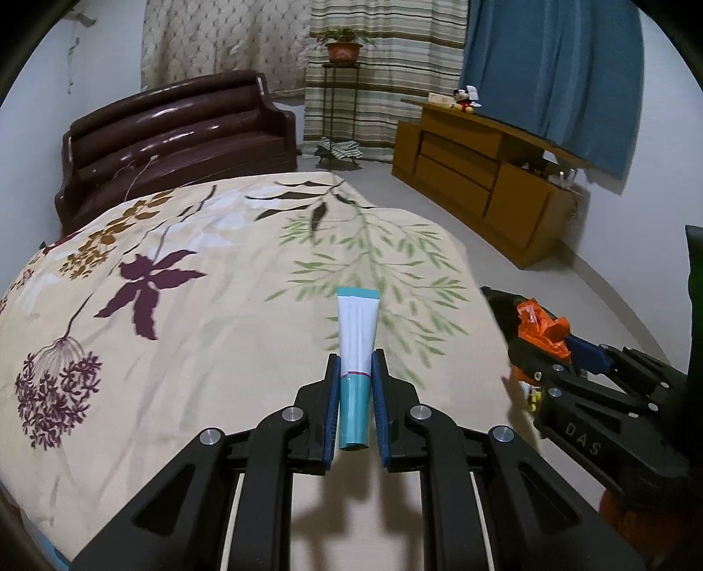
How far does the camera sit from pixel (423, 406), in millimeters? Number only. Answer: 80
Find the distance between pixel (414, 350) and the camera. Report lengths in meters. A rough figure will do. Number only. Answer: 0.19
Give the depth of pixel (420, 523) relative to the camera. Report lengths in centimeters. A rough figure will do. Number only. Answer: 10
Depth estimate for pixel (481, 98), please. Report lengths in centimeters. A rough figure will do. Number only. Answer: 145
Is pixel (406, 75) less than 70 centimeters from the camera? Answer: No.
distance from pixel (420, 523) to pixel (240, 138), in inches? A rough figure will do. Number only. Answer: 91
